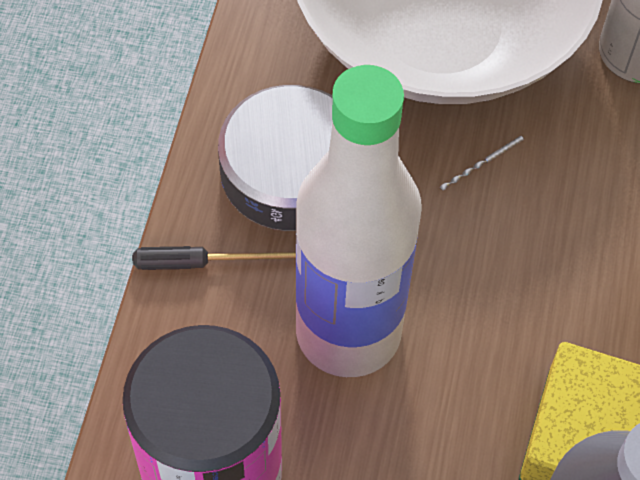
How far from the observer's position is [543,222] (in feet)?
2.721

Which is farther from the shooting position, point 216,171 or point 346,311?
point 216,171

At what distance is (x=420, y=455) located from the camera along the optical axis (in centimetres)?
75.8

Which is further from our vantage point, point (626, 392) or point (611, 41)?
point (611, 41)

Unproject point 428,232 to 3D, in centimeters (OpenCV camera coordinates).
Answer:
(6.4, -0.4, 82.5)

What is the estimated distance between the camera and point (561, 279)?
811 mm

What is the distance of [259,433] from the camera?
646mm

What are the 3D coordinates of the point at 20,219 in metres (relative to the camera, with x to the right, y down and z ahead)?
(-0.407, -0.028, 1.907)

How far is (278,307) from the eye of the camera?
0.799m

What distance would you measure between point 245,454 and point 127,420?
0.189ft

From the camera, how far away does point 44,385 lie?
1790 millimetres

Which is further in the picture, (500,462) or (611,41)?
(611,41)

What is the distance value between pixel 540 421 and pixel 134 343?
229 millimetres

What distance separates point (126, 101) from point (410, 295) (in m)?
1.264

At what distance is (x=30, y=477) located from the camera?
1730mm

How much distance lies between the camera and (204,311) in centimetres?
79.7

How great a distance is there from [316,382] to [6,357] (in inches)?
43.65
